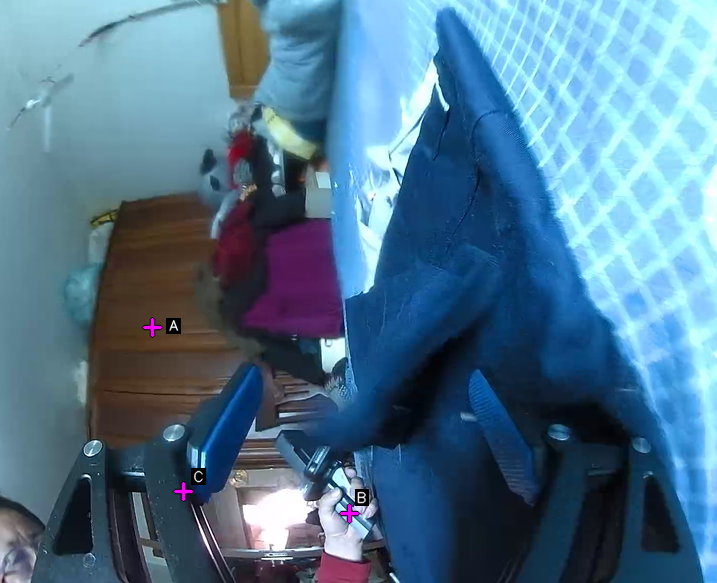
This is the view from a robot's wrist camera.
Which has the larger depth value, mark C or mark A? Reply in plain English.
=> That's mark A.
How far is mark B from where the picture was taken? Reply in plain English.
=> Mark B sits about 13.5 inches away.
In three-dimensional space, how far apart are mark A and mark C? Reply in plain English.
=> ~78.9 inches
